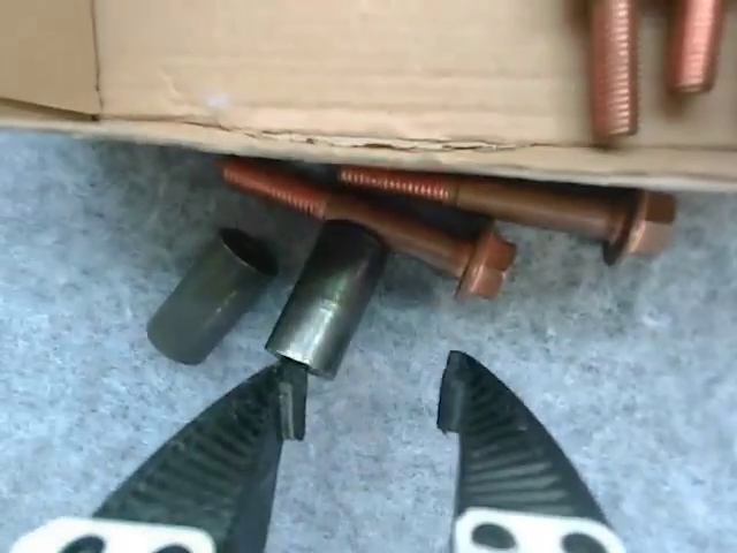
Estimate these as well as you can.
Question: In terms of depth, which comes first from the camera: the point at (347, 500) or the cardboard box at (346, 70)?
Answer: The cardboard box at (346, 70).

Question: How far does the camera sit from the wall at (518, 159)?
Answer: Roughly 11.8 cm.

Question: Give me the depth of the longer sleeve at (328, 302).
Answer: Roughly 13.0 cm.

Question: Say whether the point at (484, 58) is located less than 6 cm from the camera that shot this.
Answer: No.

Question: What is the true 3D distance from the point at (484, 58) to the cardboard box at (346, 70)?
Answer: Roughly 3.3 cm.

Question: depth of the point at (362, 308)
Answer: Roughly 13.4 cm.

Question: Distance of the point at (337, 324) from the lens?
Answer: Roughly 13.0 cm.

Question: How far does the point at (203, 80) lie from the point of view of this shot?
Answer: Roughly 13.6 cm.

